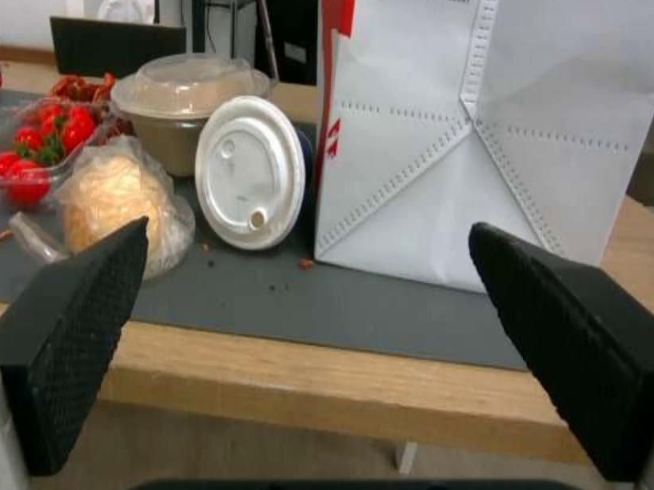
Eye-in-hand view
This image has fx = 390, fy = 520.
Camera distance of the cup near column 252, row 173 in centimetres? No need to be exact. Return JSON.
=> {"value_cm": 30}
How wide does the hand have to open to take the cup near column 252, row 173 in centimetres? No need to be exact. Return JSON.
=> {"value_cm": 9}
